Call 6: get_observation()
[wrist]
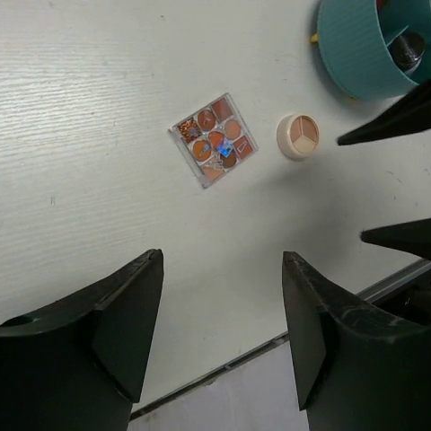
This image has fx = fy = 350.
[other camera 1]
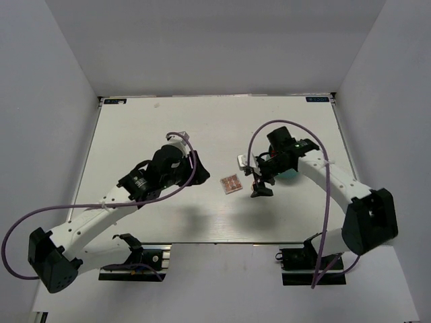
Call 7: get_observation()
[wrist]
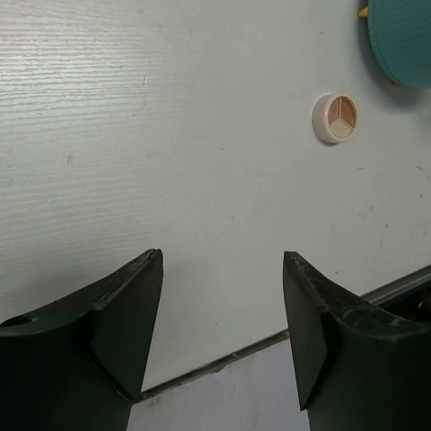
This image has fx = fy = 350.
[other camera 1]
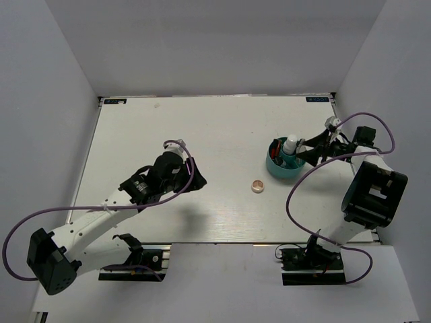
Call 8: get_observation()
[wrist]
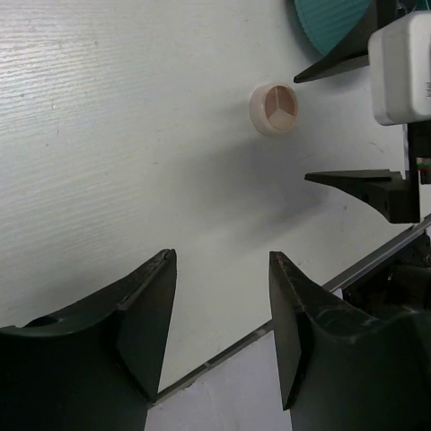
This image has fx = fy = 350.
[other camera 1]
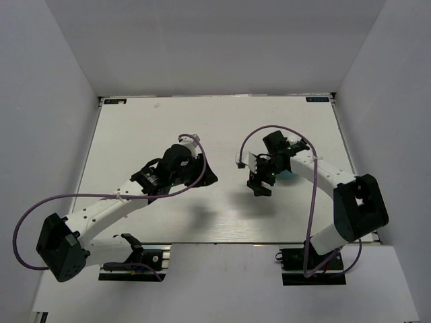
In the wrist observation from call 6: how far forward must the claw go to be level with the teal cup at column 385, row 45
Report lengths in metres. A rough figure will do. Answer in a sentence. In the gripper's forward direction, the gap from the tips to the teal cup at column 385, row 45 measures 0.25 metres.
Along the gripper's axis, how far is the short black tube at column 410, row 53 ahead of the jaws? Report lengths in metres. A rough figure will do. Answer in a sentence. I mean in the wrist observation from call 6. The gripper's remaining advance to be level with the short black tube at column 410, row 53 is 0.25 metres.
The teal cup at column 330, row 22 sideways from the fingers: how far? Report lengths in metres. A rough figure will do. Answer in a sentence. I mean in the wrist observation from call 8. Laterally, the teal cup at column 330, row 22 lies away from the gripper tips by 0.09 metres right.
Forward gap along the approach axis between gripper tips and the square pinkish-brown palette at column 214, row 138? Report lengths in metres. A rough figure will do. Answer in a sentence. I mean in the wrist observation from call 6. In the gripper's forward direction, the gap from the tips to the square pinkish-brown palette at column 214, row 138 measures 0.20 metres.
